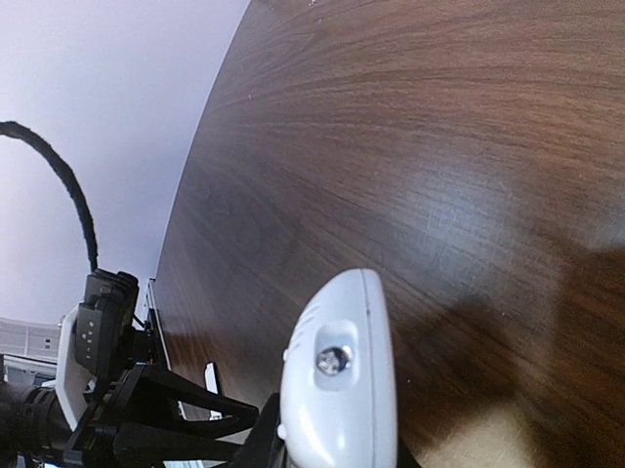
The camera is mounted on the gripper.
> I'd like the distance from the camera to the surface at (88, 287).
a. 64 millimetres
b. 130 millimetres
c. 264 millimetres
b
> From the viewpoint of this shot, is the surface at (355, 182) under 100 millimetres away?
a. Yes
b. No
b
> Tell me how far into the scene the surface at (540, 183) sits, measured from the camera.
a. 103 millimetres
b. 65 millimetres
a
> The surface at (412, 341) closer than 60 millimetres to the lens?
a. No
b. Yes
a
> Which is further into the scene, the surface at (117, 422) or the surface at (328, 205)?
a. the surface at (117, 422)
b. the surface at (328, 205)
b
